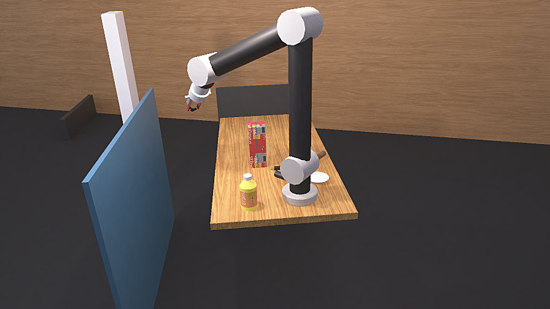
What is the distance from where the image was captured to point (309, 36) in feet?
3.816

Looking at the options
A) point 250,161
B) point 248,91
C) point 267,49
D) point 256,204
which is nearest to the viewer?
point 267,49

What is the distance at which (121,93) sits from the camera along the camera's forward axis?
2.286m

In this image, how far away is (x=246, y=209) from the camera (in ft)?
4.504

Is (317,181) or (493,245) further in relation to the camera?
(493,245)

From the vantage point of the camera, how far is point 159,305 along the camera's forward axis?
1.879m

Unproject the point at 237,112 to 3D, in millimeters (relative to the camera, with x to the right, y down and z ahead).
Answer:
(-215, -243, 2249)

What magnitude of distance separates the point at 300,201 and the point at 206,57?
59.7cm

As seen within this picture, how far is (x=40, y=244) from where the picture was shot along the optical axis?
233.2 centimetres

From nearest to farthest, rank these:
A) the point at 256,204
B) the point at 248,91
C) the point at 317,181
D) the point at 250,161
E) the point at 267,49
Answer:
the point at 267,49
the point at 256,204
the point at 317,181
the point at 250,161
the point at 248,91

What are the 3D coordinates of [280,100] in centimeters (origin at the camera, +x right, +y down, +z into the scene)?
(3.4, -31.3, 224.2)

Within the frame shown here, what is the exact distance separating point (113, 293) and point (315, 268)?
1.063m

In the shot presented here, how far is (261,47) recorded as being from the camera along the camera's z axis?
48.32 inches

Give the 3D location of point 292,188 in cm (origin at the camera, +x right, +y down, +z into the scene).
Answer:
(6.3, 12.3, 140.3)

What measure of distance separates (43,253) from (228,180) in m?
1.418

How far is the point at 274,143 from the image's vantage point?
190.7 centimetres

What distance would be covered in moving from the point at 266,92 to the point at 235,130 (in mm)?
318

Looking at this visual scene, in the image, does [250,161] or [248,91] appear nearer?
[250,161]

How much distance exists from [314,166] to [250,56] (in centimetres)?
44.0

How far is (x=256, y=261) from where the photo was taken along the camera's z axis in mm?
2147

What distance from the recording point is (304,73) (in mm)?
1212

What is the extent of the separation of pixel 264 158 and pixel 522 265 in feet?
5.026

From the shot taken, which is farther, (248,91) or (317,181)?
(248,91)
